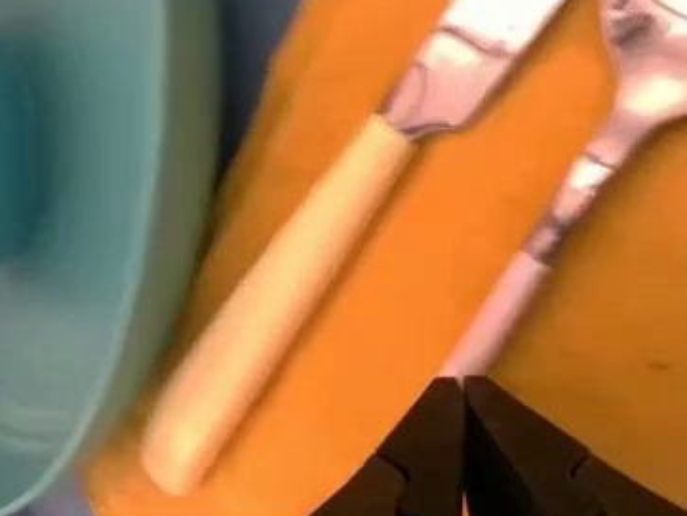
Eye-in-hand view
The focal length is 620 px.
Let me know the depth of the point at (73, 404). -> 19.4 centimeters
Let me know the depth of the point at (14, 484). -> 19.0 centimeters
Let me know the depth of the point at (569, 84). -> 10.9 centimeters
Let me know the depth of the point at (550, 155). -> 11.1 centimeters
Let me know the depth of the point at (33, 225). -> 19.8 centimeters
Let me know the depth of the point at (505, 86). -> 11.5 centimeters
I'd like the distance from the camera to the point at (282, 10). -> 14.5 centimeters
